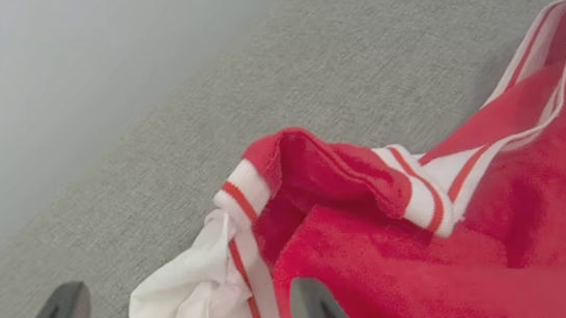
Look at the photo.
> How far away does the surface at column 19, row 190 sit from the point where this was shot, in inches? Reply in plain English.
The surface at column 19, row 190 has a depth from the camera of 17.0 in.
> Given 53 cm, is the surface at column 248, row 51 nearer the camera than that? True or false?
True
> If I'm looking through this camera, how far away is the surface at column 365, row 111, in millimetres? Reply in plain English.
The surface at column 365, row 111 has a depth from the camera of 321 mm.
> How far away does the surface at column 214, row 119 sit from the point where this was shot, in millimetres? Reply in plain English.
The camera sees the surface at column 214, row 119 at a depth of 333 mm.
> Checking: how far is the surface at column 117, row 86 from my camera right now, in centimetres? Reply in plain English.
The distance between the lens and the surface at column 117, row 86 is 47.0 cm.
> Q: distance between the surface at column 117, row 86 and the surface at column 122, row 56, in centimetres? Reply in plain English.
Measured point to point, the surface at column 117, row 86 and the surface at column 122, row 56 are 2.9 cm apart.
